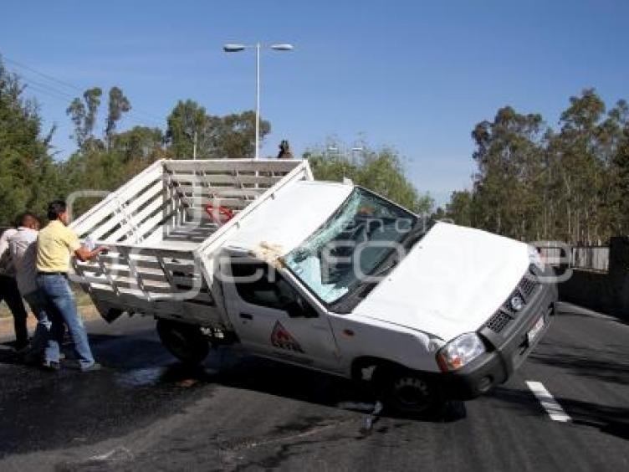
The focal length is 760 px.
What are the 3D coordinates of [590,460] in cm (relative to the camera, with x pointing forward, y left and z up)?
(543, -196, -159)

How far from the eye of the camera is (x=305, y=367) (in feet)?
24.4

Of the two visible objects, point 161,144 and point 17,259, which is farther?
point 161,144

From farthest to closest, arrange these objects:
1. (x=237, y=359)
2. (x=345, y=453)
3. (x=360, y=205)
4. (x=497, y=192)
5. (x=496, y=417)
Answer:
(x=497, y=192) > (x=237, y=359) > (x=360, y=205) > (x=496, y=417) > (x=345, y=453)

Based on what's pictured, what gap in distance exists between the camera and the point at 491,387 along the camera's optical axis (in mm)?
6373

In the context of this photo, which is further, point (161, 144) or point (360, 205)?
point (161, 144)

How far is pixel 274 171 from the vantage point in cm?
965

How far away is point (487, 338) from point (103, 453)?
3.14 meters

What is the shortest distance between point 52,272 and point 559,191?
58.1m

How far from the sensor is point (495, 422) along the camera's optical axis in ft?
21.5

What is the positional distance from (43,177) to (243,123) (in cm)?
3552

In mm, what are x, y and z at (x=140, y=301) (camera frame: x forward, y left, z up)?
(8461, 1938, -733)

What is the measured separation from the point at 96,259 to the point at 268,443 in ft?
12.5

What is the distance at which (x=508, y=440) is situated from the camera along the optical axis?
5.96m

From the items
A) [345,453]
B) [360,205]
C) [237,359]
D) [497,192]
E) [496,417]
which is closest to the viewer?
[345,453]

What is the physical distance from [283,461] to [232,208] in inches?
210

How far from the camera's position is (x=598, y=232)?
59.4 metres

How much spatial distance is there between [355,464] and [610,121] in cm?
5693

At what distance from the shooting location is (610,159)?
54.6 m

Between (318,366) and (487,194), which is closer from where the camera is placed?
(318,366)

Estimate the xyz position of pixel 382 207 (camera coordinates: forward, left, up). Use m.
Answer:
(8.44, -0.75, 0.32)

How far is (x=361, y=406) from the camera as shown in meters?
7.13

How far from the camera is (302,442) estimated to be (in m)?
5.91
